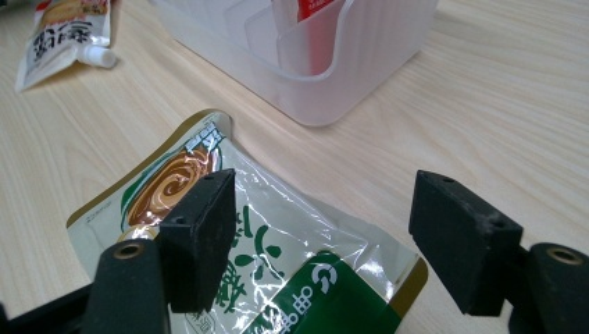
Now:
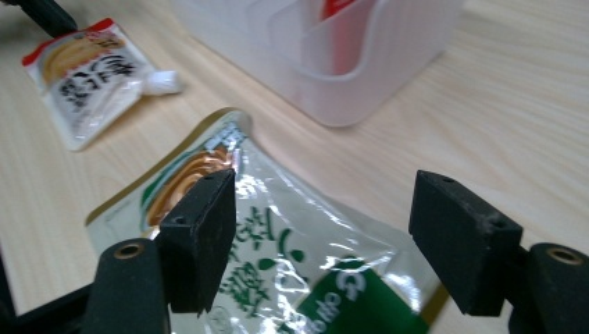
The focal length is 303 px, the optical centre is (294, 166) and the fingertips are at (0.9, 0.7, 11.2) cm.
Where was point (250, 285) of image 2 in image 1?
[228, 281]
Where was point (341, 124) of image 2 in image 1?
[319, 124]
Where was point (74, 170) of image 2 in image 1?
[56, 173]
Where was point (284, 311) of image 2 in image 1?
[260, 305]
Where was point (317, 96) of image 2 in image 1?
[294, 97]
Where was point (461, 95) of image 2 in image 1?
[436, 94]
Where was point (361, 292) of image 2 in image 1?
[333, 285]
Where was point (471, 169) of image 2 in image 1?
[444, 165]
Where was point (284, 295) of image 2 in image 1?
[260, 290]
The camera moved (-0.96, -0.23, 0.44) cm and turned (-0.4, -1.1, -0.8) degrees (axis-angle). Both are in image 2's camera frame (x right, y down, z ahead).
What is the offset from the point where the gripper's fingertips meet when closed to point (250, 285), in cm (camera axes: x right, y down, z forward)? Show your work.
Same point in image 1: (228, 281)
Lens distortion: small
With the camera's turn undone = (228, 281) rotated by (0.4, 1.1, 0.8) degrees = (233, 277)
Disparity in x = 233 - 250 = -17 px
Pixels from centre = 233 - 294 = -61 px
Depth = (focal length * move right - pixels from centre * move ahead) / disparity = (303 * (-0.96) - (-61) * 0.44) / (-17) = (-290.88 - (-26.84)) / (-17) = -264.04 / (-17) = 15.5 cm
Right of the camera = (x - centre x) * depth / focal length = (250 - 294) * 15.5 / 303 = -2.3 cm
Down from the camera = (y - centre y) * depth / focal length = (285 - 166) * 15.5 / 303 = 6.1 cm
Offset = (right, down, depth) - fingertips = (-2.3, 6.1, 15.5) - (0.9, 0.7, 11.2) = (-3.2, 5.4, 4.3) cm
Is that point where the fingertips would close? no
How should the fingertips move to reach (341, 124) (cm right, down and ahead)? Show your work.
Same point in image 1: (319, 124)
Lens distortion: small
With the camera's turn undone = (319, 124) rotated by (0.4, 1.1, 0.8) degrees = (325, 122)
Disparity in x = 325 - 341 = -16 px
Pixels from centre = 325 - 294 = 31 px
Depth = (focal length * move right - pixels from centre * move ahead) / disparity = (303 * (-0.96) - 31 * 0.44) / (-16) = (-290.88 - 13.64) / (-16) = -304.52 / (-16) = 19.0 cm
Right of the camera = (x - centre x) * depth / focal length = (341 - 294) * 19.0 / 303 = 2.9 cm
Down from the camera = (y - centre y) * depth / focal length = (124 - 166) * 19.0 / 303 = -2.6 cm
Offset = (right, down, depth) - fingertips = (2.9, -2.6, 19.0) - (0.9, 0.7, 11.2) = (2.0, -3.3, 7.8) cm
Is that point where the fingertips would close? no
